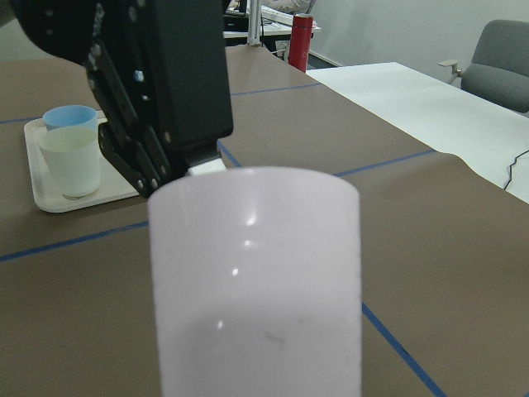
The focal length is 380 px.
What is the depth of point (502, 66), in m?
2.106
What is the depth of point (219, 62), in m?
0.156
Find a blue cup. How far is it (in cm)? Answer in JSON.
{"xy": [70, 115], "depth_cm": 59.9}
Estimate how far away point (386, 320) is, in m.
0.426
